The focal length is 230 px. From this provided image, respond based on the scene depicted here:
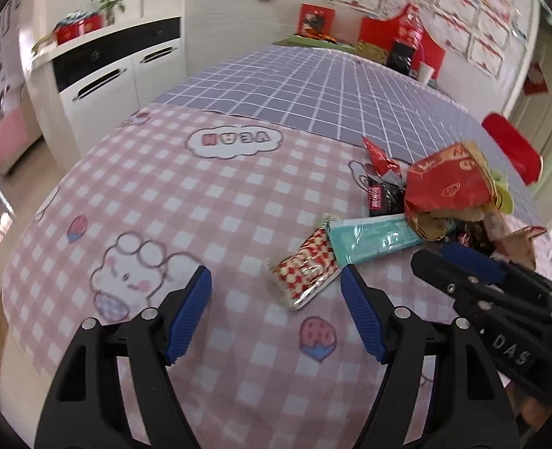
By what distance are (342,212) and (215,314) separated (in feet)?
0.389

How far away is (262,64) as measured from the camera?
1.342 ft

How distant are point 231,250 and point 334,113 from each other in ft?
0.810

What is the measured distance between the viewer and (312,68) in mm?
430

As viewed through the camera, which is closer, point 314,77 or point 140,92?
point 314,77

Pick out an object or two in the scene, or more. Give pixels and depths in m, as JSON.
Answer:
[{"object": "black wrapper", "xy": [385, 198], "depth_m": 0.170}, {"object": "crumpled red paper bag", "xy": [447, 189], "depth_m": 0.144}, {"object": "teal packet", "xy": [370, 239], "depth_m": 0.143}, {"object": "red-and-white checked wrapper", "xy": [307, 268], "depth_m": 0.129}]

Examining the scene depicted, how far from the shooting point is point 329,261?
0.443 feet

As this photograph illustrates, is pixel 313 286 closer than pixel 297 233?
Yes

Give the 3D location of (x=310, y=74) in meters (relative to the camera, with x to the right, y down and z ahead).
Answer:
(0.073, -0.309, 0.393)

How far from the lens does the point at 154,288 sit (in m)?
0.119

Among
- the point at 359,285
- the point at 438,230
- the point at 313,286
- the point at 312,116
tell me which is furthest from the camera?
the point at 312,116

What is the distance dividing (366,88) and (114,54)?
1.042m

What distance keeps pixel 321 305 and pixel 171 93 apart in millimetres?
344

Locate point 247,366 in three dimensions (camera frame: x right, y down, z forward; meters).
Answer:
(-0.015, 0.075, 0.102)

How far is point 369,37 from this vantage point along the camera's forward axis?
69.3cm

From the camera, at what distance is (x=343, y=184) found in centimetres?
19.3

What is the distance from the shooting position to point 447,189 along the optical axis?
14.4cm

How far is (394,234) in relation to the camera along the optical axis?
0.488 ft
